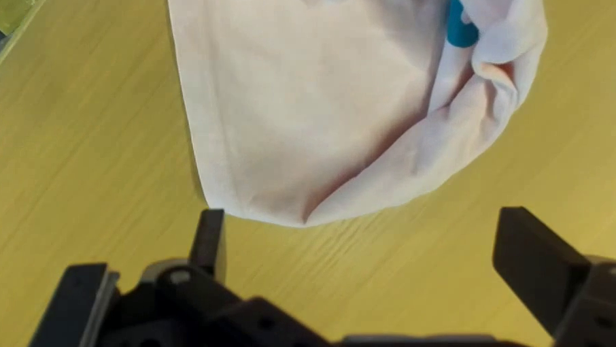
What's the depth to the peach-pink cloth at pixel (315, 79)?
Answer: 27.6 centimeters
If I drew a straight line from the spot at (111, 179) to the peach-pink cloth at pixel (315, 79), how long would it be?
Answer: 12.5 centimeters
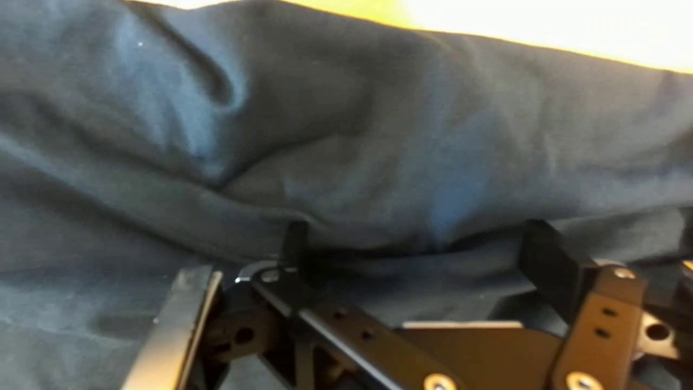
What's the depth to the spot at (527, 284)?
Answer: 16.9 centimeters
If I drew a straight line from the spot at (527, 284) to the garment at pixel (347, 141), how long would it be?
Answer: 9.8 centimeters
